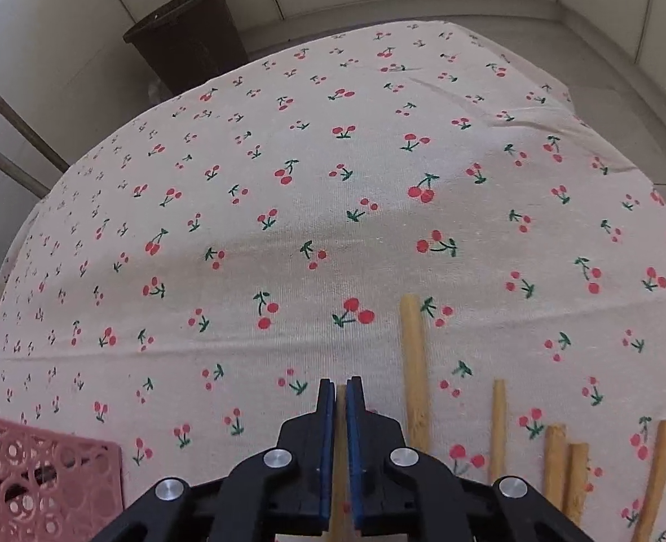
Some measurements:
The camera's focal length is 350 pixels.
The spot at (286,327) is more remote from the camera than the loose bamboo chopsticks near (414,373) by 25 millimeters.
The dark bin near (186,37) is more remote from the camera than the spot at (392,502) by 501 millimeters.
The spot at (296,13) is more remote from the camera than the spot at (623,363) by 663 millimeters.
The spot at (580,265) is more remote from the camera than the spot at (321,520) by 68 millimeters.
